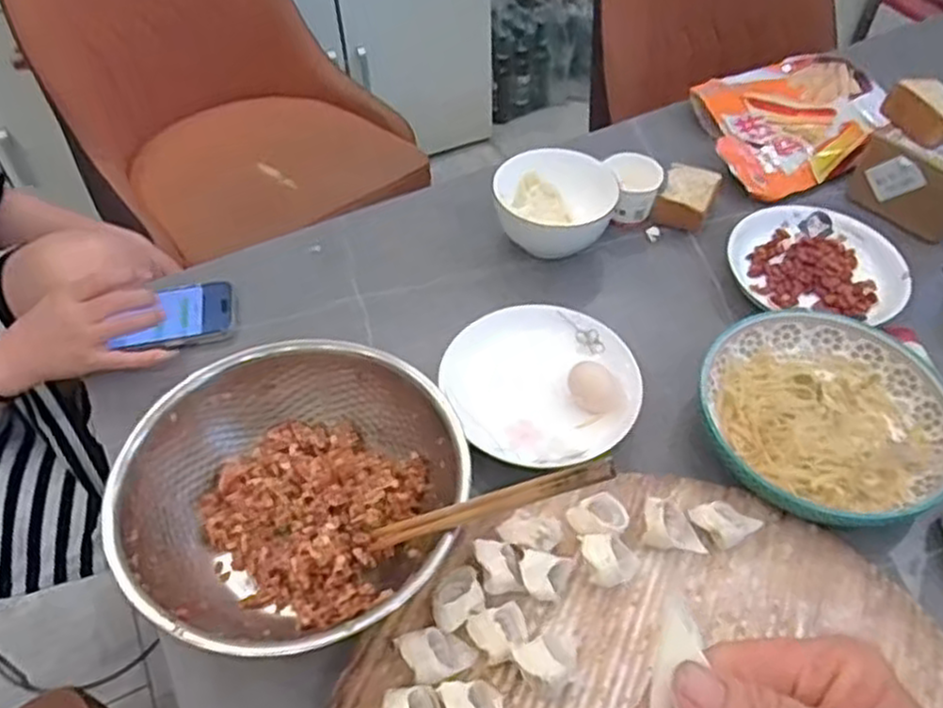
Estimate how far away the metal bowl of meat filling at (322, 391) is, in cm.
56.2
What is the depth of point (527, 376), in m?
0.66
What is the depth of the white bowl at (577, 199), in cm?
80.8
